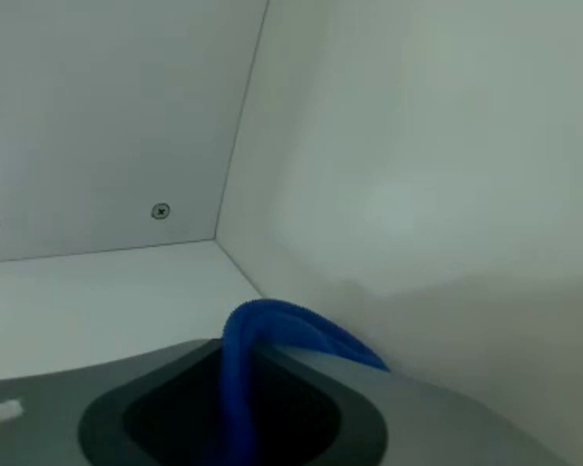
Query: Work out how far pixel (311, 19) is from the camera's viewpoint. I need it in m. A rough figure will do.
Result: 0.12 m
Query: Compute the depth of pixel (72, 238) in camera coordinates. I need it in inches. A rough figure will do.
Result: 5 in
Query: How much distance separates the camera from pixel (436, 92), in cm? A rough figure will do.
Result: 9 cm
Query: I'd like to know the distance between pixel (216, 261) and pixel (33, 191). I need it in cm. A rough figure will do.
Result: 15 cm
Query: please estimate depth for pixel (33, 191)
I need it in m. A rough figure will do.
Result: 0.09 m
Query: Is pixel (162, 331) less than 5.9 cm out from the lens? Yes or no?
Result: no
